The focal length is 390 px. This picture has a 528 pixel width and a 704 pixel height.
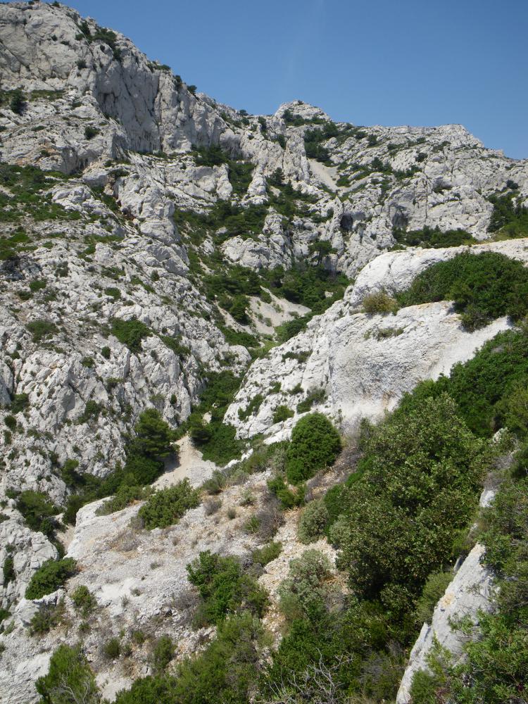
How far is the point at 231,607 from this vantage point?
1041 centimetres

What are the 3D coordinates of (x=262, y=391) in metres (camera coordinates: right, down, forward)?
(-0.13, 2.83, 28.30)

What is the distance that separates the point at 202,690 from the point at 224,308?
39620mm

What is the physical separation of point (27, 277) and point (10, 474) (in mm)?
17326

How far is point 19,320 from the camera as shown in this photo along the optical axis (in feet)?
93.6

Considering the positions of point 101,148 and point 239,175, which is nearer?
point 101,148

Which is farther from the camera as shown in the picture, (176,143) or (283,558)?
(176,143)

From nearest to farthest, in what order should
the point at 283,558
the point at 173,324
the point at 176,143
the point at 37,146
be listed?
1. the point at 283,558
2. the point at 173,324
3. the point at 37,146
4. the point at 176,143

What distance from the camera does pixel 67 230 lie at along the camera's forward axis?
3759cm

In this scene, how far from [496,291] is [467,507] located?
8530 millimetres

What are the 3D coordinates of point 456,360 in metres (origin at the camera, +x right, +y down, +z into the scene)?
(6.55, 0.30, 13.29)

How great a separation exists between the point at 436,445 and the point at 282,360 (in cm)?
1983

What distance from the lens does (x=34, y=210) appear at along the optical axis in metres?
37.9

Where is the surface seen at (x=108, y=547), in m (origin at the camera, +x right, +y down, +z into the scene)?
(-6.43, 8.05, 16.09)

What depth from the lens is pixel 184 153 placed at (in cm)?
6631

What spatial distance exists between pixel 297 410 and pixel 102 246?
26.7 m

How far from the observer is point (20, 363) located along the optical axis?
26.5 metres

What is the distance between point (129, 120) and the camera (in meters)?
61.1

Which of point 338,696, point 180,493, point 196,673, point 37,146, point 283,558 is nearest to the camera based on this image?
point 338,696

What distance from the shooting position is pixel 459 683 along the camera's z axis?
5156 mm

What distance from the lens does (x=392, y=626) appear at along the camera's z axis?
752cm

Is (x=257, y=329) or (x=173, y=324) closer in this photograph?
(x=173, y=324)

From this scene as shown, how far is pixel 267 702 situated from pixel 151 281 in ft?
123
